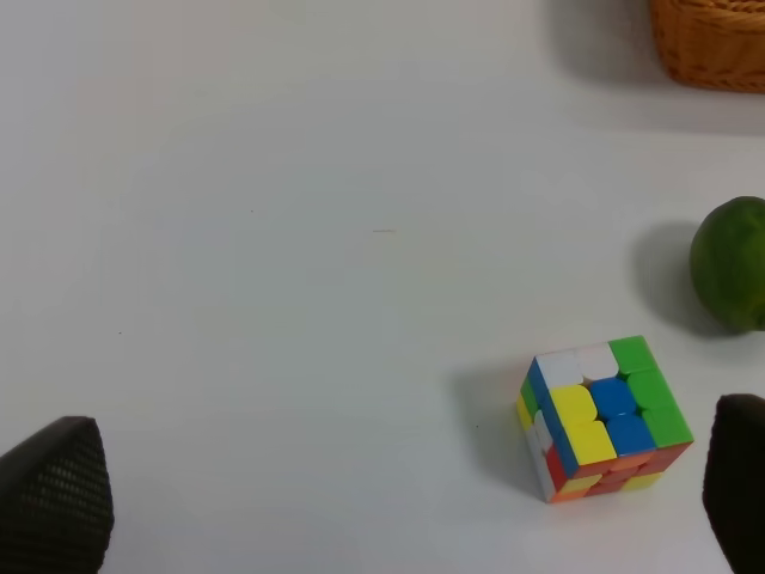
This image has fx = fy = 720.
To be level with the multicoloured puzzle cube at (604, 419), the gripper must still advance 12.8 cm.
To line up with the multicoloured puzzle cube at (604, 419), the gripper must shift right.
